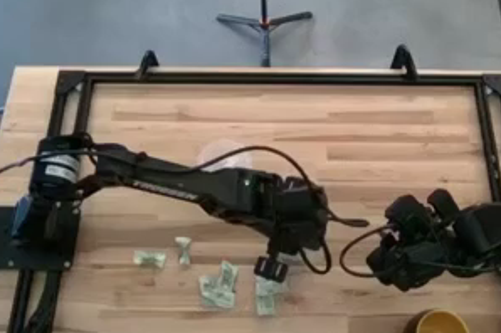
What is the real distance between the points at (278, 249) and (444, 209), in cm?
29.0
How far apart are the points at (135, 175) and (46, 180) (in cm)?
11.3
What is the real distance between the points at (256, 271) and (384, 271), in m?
0.211
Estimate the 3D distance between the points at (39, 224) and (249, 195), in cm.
37.6
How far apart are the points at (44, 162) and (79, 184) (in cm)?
6.1
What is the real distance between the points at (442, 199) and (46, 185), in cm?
62.0
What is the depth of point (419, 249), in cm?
78.0
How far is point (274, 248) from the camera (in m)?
0.909
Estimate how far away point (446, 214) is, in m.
0.909
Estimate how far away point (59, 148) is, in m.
0.707
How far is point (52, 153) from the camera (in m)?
0.702
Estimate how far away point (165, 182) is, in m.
0.715
